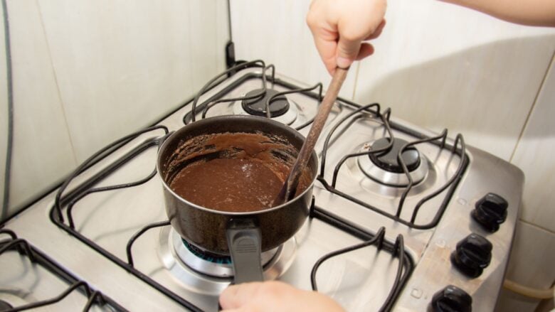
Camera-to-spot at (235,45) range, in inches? The camera's distance to the spot at (235,45) comes out to 46.4 in.
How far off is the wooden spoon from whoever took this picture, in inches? The wooden spoon has a depth from the camera of 28.8 in.
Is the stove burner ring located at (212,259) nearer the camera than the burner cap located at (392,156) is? yes
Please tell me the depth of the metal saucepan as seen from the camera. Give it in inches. From where the picture was taken, the metal saucepan is about 26.1 in away.
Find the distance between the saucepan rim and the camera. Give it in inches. The distance between the lens and the saucepan rim is 31.5 in.
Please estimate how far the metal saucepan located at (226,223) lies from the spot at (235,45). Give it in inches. A straight line from the metal saucepan located at (226,223) to the spot at (235,45) would be 22.9 in long.
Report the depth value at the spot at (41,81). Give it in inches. Measured from the camera, the spot at (41,81) is 33.1 in away.
